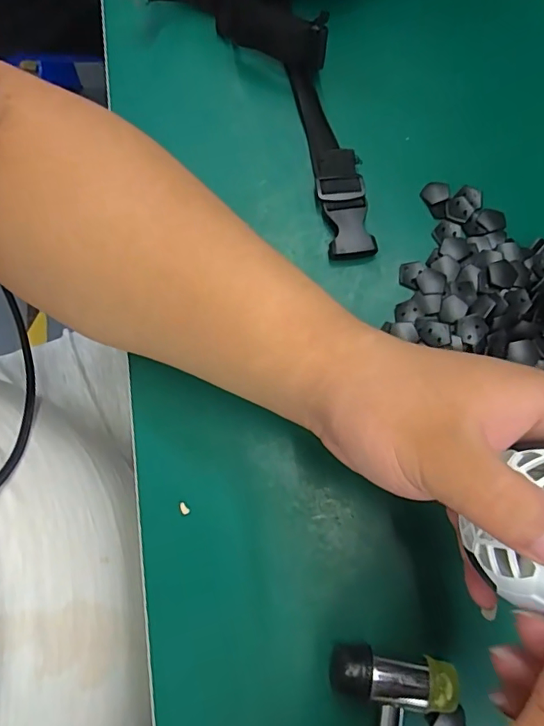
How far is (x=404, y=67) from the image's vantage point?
1.255 feet

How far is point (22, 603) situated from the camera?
10.17 inches

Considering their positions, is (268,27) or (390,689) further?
(268,27)

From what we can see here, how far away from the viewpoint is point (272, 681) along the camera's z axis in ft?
0.876

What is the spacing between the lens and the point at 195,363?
0.259m

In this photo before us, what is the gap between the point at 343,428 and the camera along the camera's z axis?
0.651ft

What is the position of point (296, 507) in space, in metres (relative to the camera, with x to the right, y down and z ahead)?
(0.015, 0.083, 0.281)

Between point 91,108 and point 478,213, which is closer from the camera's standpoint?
point 91,108

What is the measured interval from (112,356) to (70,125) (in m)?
0.236

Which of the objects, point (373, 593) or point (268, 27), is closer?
point (373, 593)

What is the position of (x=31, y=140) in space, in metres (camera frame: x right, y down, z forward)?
(-0.117, -0.109, 0.244)

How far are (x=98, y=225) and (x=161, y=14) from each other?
0.221 m

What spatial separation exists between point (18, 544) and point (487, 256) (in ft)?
1.053

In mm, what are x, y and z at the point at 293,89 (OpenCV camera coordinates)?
(16, -195, 349)

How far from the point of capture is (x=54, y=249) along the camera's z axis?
0.237m

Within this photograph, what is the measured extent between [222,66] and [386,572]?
0.358 meters

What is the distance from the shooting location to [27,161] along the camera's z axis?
0.786 ft

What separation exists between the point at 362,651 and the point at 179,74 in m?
0.386

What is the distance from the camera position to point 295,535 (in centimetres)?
27.8

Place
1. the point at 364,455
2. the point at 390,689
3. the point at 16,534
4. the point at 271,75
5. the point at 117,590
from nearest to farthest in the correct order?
the point at 364,455 < the point at 390,689 < the point at 16,534 < the point at 117,590 < the point at 271,75

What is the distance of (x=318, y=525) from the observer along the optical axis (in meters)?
0.279

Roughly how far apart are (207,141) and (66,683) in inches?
13.31

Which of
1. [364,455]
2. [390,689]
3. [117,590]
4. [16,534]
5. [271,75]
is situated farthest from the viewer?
[271,75]
